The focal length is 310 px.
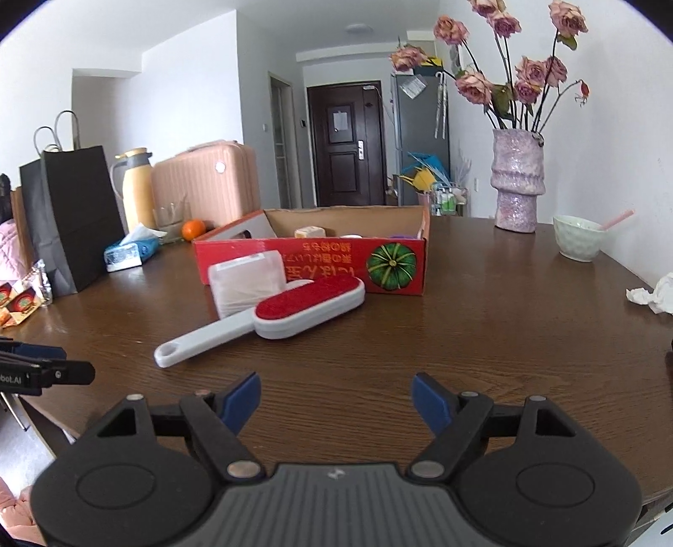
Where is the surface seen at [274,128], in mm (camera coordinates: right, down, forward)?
(-772, -2156, 3354)

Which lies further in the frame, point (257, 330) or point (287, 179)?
point (287, 179)

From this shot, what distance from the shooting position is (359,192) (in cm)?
474.4

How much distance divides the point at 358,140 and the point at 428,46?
196.0cm

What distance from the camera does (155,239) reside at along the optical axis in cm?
65.7

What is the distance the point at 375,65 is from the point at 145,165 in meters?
4.459

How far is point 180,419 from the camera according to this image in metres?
0.078

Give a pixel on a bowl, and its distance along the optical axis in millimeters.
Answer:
[578,238], 414 millimeters

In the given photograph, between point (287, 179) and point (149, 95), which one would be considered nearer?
point (149, 95)

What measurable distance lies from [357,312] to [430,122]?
304.6cm

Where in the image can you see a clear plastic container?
(248, 282)

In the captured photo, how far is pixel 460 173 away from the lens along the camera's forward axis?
223.7 cm

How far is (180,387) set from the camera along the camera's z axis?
0.239 metres

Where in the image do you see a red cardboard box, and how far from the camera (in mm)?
[320,261], 372 mm

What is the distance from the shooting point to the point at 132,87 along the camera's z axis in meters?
2.394

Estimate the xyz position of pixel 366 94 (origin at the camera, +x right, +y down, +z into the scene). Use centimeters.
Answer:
(43.2, -318.9, 399.3)

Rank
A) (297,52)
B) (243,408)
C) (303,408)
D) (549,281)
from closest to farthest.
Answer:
1. (243,408)
2. (303,408)
3. (549,281)
4. (297,52)

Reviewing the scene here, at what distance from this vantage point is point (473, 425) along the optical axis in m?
0.072

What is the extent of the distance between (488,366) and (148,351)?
0.333 metres

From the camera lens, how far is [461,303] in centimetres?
33.6
